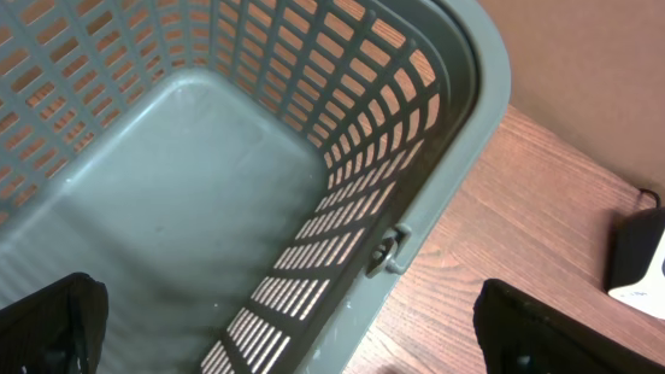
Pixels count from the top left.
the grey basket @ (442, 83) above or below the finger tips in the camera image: Above
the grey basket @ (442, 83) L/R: Right
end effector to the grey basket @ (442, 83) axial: 0.167 m
